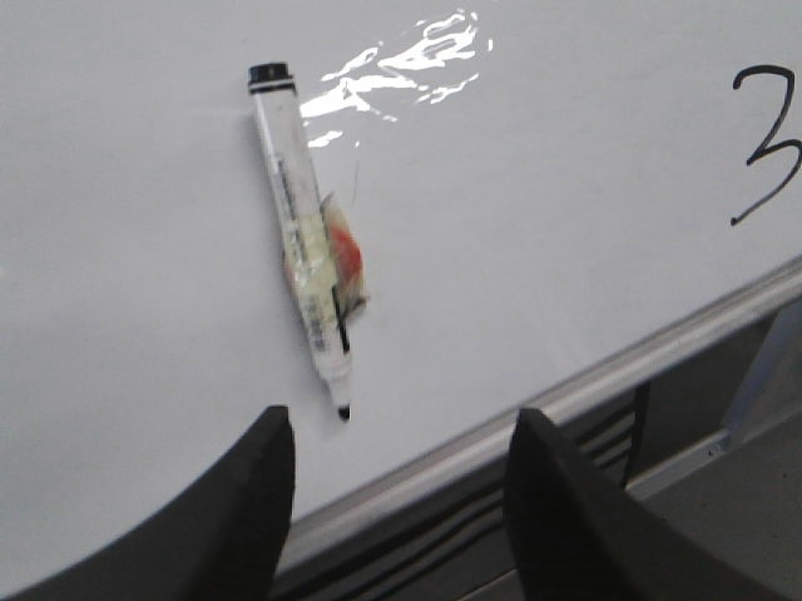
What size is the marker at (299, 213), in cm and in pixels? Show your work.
Physical span ~ 13.3 cm
Endpoints: (266, 64), (345, 420)
Apparent span = sqrt((345 - 266)**2 + (420 - 64)**2) = 365 px
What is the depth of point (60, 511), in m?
0.240
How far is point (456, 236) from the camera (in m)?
0.253
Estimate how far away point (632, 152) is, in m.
0.264
